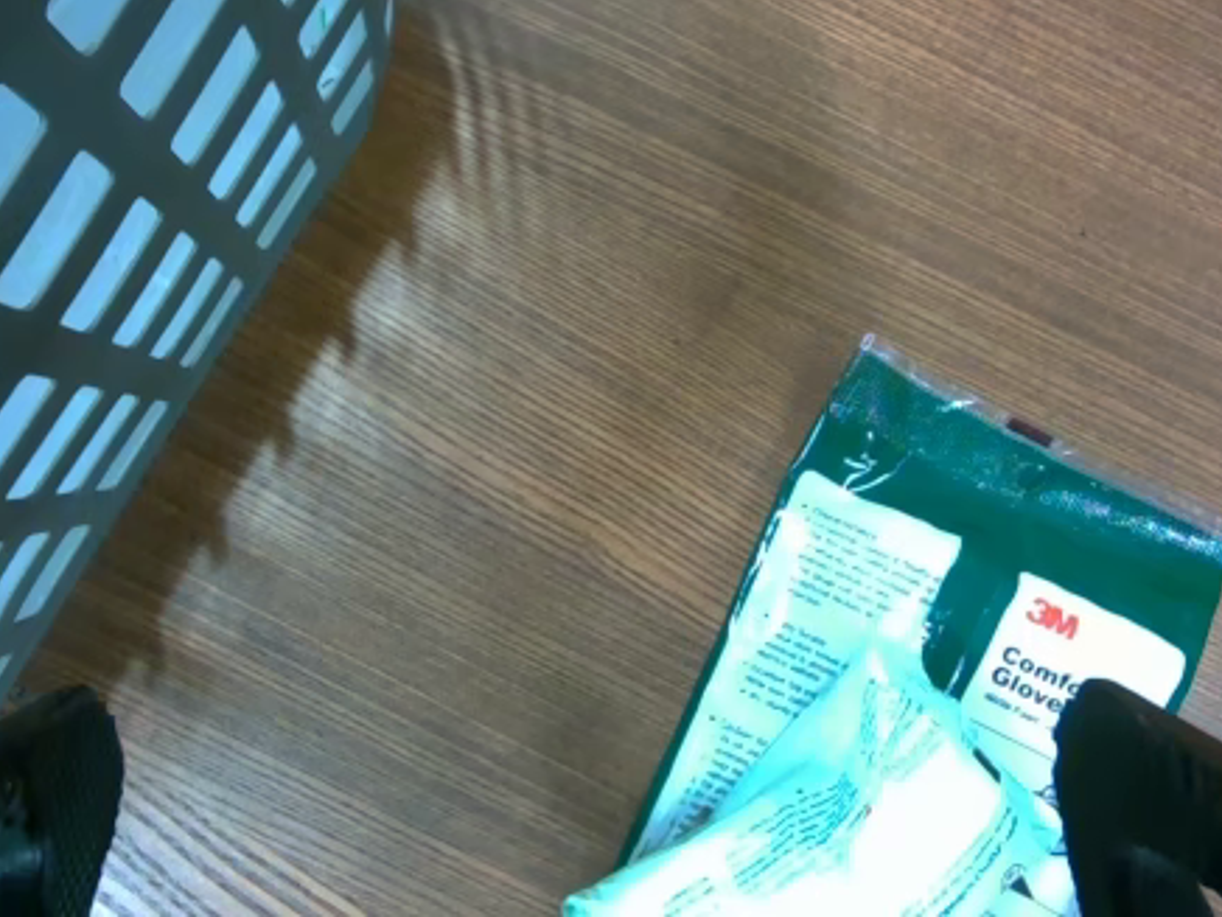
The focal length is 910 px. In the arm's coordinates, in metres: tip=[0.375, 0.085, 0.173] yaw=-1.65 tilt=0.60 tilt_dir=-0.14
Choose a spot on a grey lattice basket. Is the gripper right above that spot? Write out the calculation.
Grey lattice basket: at (35, 102)
Where the gripper would land: (568, 609)
Error right in the image ~ -0.073 m
Error up in the image ~ 0.077 m
Image right, in the arm's axes = (cos(yaw), sin(yaw)) = (cos(-1.65), sin(-1.65)) = (-0.079, -0.997)
Image up, in the arm's axes = (-sin(yaw), cos(yaw)) = (0.997, -0.079)
Move = error right * image right + error up * image up = -0.073 * (-0.079, -0.997) + 0.077 * (0.997, -0.079) = (0.083, 0.067) m
New position = tip + move = (0.375, 0.085) + (0.083, 0.067) = (0.458, 0.152) m
Length of the move = sqrt(0.083**2 + 0.067**2) = 0.107 m
Lined up (within 0.02 m)? 0.107 >= 0.02, so no
